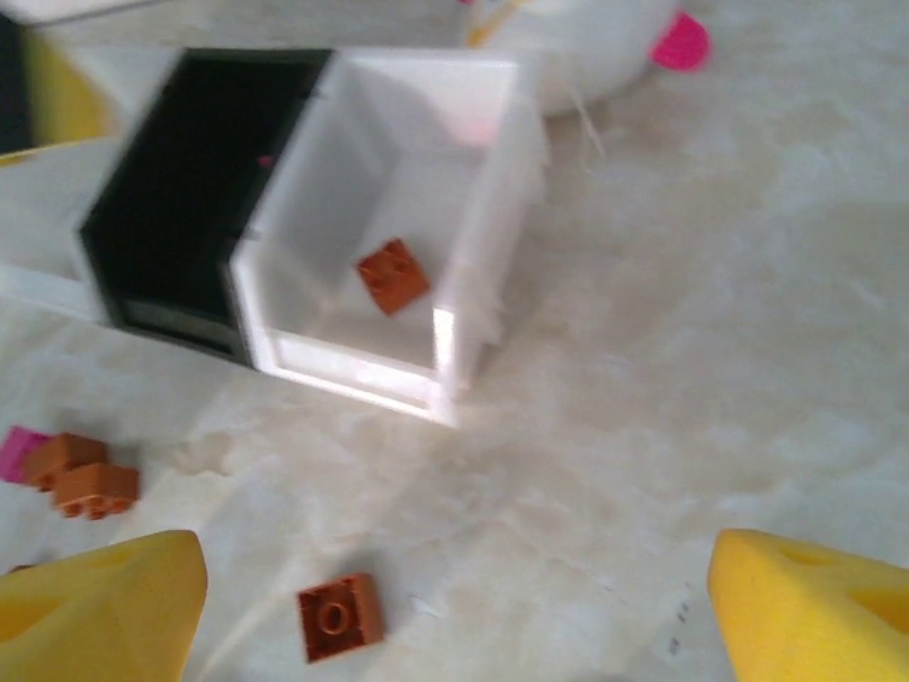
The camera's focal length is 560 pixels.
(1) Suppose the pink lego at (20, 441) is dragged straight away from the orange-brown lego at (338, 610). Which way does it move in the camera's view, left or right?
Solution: left
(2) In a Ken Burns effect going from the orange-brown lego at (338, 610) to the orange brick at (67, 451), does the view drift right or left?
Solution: left
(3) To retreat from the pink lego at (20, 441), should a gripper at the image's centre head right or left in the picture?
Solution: right
